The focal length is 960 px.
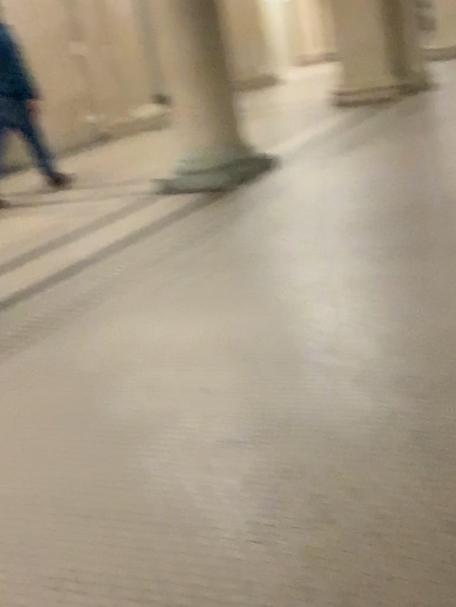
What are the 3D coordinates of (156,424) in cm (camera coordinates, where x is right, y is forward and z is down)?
(-23, 307, 39)

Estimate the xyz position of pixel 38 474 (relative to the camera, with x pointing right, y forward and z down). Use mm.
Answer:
(-570, 2875, 515)

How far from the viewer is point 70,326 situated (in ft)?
14.0

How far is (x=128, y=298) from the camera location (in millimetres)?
4519

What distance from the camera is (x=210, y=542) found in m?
2.35

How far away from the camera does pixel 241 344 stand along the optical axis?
365 cm

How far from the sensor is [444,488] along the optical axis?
2368 mm

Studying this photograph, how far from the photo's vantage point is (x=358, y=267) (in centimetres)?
433

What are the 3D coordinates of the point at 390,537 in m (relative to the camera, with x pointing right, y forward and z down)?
(0.38, 2.21, 0.54)

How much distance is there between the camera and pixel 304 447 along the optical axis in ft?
8.96

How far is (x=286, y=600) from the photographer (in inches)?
80.9

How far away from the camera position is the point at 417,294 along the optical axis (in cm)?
383
